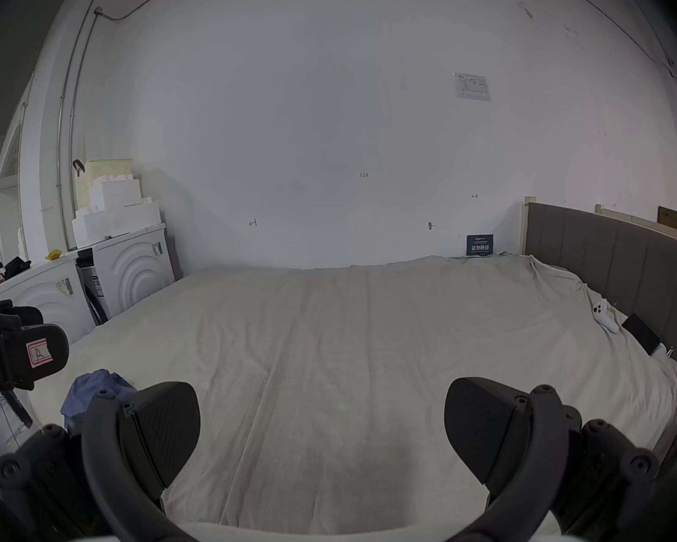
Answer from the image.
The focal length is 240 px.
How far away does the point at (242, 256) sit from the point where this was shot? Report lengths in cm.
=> approx. 136.6 centimetres
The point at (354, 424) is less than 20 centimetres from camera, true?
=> nope
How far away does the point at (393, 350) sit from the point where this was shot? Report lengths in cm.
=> approx. 55.7 centimetres
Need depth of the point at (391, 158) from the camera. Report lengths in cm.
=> approx. 113.6 centimetres
